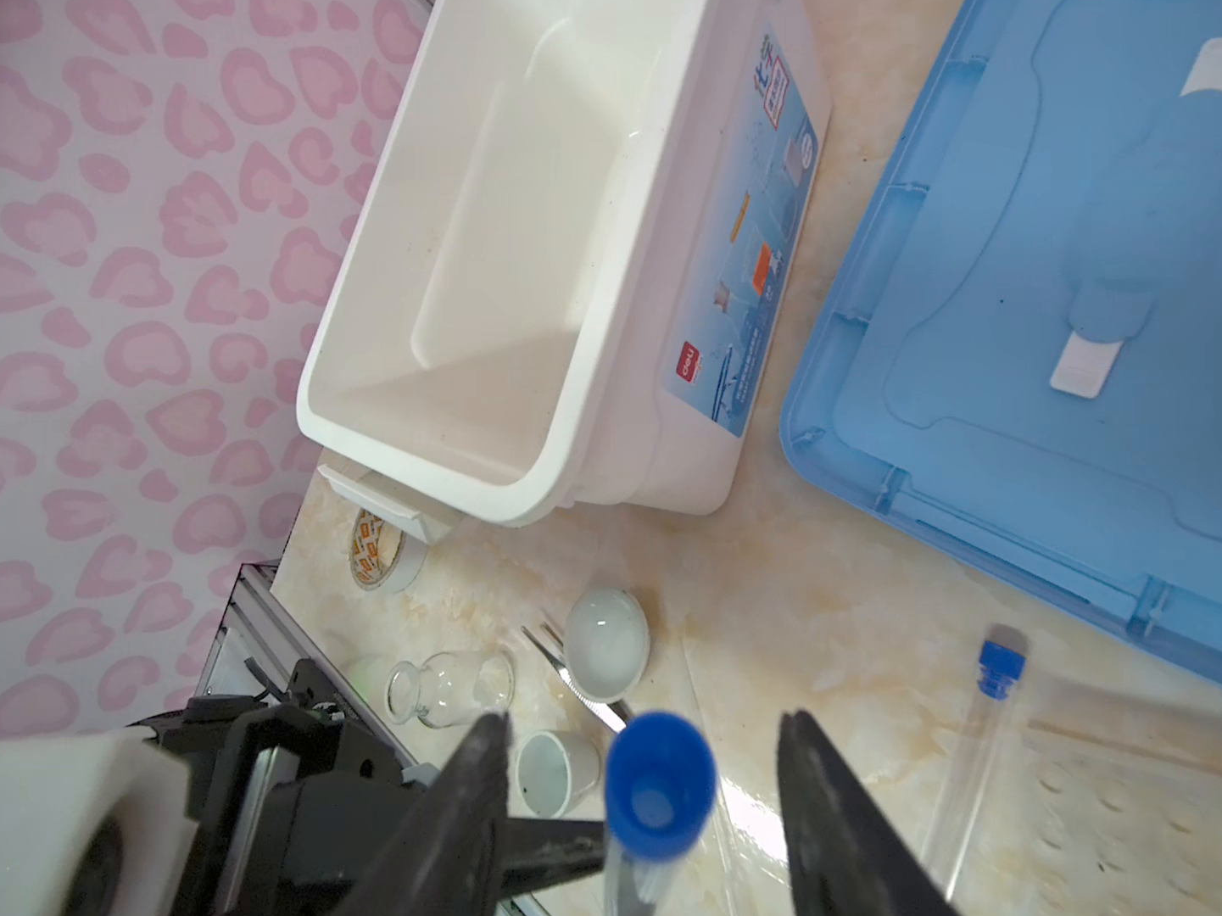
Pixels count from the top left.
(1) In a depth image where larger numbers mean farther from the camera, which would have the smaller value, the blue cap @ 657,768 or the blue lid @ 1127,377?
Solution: the blue cap
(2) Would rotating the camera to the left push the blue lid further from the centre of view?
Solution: yes
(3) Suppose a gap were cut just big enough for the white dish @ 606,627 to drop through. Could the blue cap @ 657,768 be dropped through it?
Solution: yes
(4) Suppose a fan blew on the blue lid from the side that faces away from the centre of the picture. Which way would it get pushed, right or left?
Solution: left
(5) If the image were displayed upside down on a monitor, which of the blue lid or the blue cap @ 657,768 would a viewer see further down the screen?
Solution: the blue lid
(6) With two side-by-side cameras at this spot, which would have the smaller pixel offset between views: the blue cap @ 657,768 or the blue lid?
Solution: the blue lid
